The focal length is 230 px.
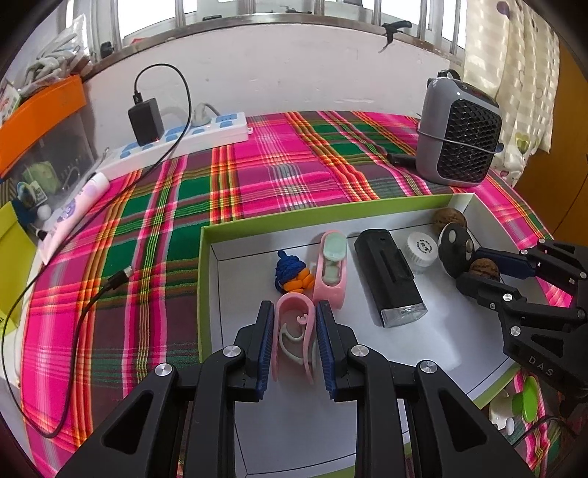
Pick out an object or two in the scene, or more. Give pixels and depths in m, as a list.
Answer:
- white cap (421, 248): 0.142 m
- white power strip (183, 143): 0.263 m
- black torch (389, 275): 0.127 m
- pink loop-shaped clip (294, 297): 0.119 m
- pink case (330, 268): 0.132 m

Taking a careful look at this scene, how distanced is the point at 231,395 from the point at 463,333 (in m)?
0.152

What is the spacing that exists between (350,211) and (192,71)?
1.408 ft

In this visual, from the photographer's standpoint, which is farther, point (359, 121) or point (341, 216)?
point (359, 121)

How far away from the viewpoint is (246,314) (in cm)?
13.3

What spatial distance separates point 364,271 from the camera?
145 mm

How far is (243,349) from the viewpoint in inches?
3.03

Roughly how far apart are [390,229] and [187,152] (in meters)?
0.278

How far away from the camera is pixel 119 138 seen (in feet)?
1.124

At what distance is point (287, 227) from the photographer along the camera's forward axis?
0.485 feet

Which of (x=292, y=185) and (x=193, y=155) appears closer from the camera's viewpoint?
(x=292, y=185)

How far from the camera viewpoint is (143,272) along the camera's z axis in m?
0.152

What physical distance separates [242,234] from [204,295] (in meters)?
0.049

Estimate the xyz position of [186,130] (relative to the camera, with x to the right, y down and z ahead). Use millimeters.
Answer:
(-149, -166, 258)

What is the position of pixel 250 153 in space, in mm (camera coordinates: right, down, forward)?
(-55, -122, 264)

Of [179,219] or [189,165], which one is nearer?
[179,219]

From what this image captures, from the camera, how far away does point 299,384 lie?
0.107 metres

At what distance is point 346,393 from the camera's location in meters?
0.063
